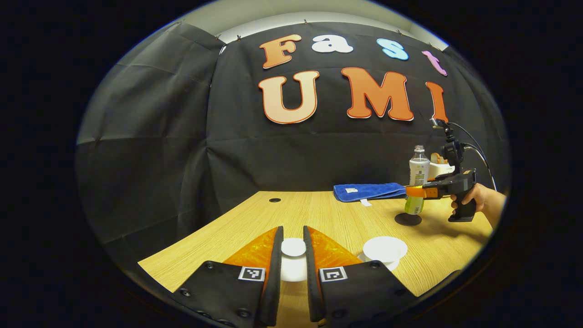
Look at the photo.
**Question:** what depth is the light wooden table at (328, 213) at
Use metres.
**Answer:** Roughly 0.479 m from the viewpoint.

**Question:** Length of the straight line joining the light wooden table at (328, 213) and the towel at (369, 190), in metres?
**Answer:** I'd say 0.258 m.

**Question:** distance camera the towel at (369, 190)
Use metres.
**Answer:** It's about 0.591 m away.

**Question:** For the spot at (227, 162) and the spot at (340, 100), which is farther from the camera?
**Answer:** I'd go with the spot at (227, 162).

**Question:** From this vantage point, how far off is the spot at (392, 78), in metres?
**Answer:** Close to 0.470 m.

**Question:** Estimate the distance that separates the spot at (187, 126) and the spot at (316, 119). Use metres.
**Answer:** It comes to 0.609 m.

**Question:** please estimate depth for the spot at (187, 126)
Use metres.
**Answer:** Estimated at 0.518 m.

